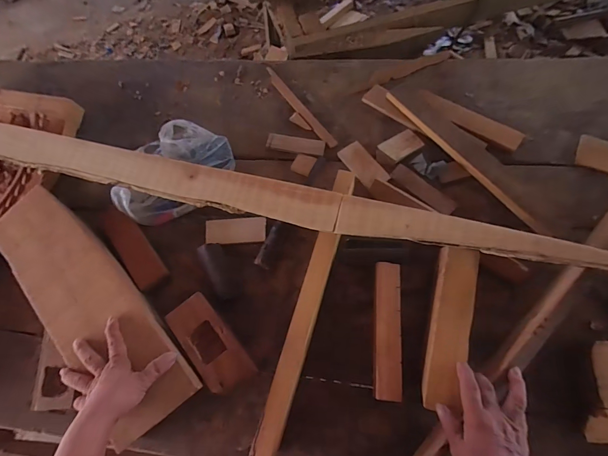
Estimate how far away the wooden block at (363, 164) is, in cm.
65.4
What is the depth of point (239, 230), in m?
0.618
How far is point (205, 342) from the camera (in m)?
0.508
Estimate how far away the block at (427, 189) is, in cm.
62.9
